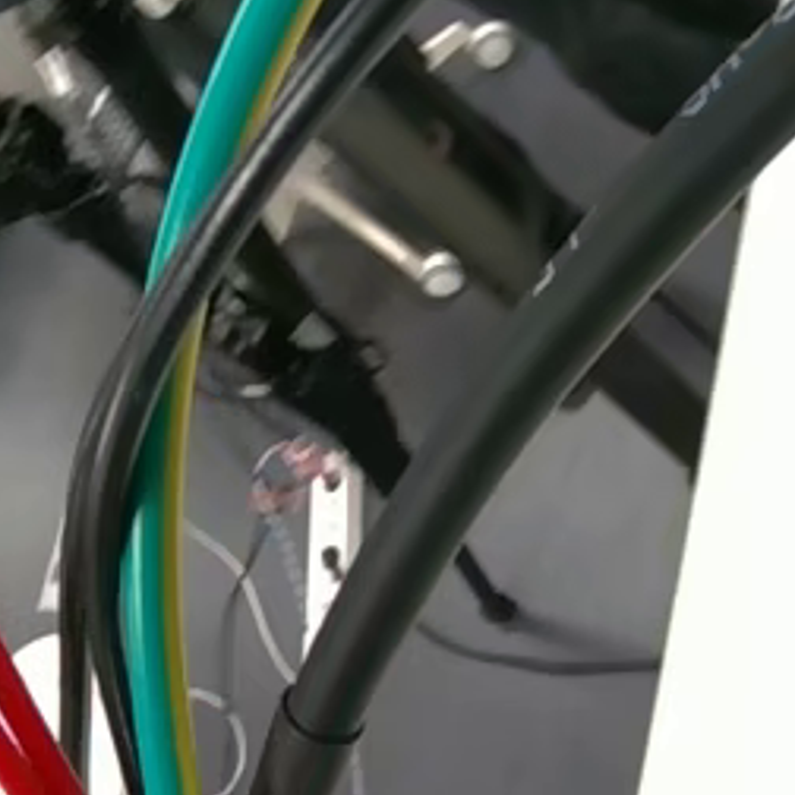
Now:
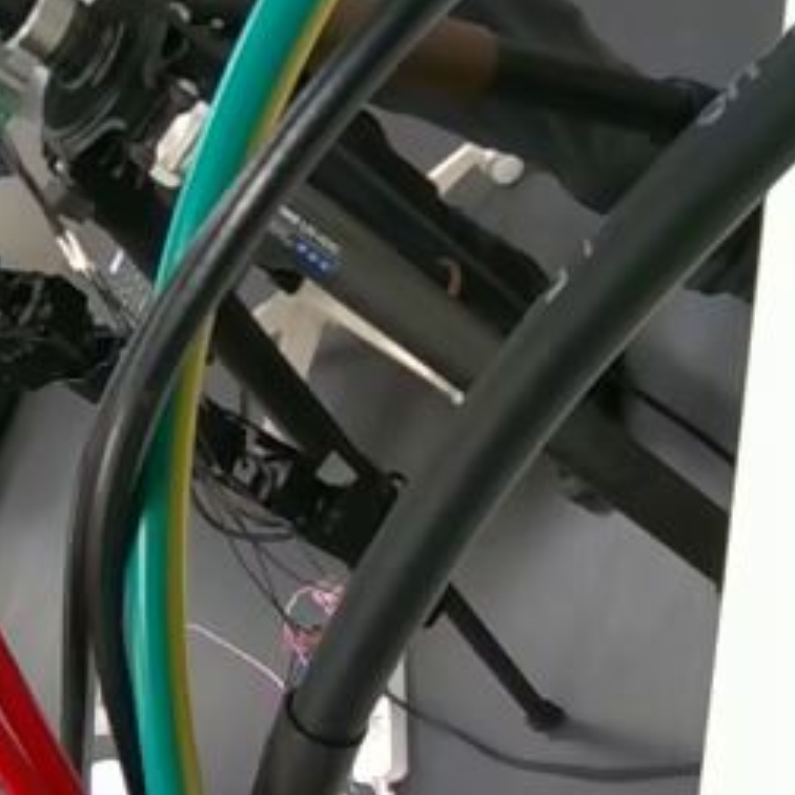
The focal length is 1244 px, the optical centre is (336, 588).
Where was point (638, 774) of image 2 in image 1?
[592, 668]
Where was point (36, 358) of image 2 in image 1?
[10, 189]
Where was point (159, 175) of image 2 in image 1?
[146, 3]
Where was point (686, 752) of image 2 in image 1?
[644, 649]
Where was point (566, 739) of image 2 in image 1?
[519, 632]
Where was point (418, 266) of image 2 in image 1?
[407, 120]
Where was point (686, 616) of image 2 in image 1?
[646, 516]
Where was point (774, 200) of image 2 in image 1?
hidden
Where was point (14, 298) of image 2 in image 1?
out of view
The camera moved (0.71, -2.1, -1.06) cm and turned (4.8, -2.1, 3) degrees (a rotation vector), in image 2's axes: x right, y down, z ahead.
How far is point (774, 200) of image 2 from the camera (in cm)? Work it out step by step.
Same point in image 1: hidden, so can't triangulate
Estimated depth ≈ 63.7 cm
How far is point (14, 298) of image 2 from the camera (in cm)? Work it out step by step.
Same point in image 1: out of view, so can't triangulate
Estimated depth ≈ 69.7 cm
